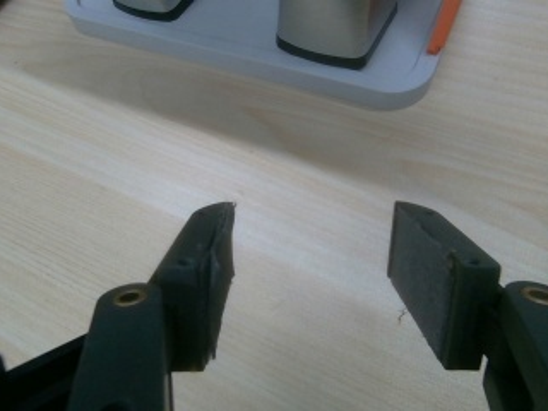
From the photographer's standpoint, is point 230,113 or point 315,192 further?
point 230,113

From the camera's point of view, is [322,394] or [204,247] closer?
[204,247]

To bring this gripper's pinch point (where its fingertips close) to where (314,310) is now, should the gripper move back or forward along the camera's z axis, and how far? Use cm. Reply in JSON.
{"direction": "forward", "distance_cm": 3.9}

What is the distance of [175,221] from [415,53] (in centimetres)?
14.4

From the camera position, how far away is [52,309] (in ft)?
0.545

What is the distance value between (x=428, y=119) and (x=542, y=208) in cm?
6.3

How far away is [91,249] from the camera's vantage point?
176mm

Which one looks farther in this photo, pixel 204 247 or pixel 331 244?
pixel 331 244

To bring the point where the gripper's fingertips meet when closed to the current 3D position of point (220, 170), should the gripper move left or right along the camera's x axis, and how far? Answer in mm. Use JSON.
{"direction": "left", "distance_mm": 37}

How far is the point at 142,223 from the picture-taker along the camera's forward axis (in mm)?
178

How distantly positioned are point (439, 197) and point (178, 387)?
0.441 feet

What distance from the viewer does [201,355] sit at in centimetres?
7.3

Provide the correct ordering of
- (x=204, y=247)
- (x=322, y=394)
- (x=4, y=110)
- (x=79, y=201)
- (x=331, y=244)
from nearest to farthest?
(x=204, y=247) → (x=322, y=394) → (x=331, y=244) → (x=79, y=201) → (x=4, y=110)

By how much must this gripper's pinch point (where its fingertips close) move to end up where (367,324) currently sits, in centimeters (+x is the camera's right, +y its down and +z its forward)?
(2.7, 4.0, 3.3)

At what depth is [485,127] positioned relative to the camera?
0.575 feet

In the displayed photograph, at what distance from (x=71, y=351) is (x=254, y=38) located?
0.600 feet

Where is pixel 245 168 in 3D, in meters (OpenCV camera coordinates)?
(-0.014, -0.018, 0.183)

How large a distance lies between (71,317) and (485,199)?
0.188m

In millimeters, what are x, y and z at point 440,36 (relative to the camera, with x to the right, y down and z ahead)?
(79, -80, 175)

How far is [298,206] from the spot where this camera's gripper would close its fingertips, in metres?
0.059

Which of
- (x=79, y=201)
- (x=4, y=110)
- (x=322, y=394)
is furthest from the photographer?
(x=4, y=110)

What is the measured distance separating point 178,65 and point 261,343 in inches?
6.39

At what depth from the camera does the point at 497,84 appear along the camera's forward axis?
0.184m

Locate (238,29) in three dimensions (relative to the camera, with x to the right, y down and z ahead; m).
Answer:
(-0.020, -0.098, 0.208)

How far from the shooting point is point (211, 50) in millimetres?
205

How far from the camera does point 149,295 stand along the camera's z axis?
2.65 inches

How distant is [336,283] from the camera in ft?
0.506
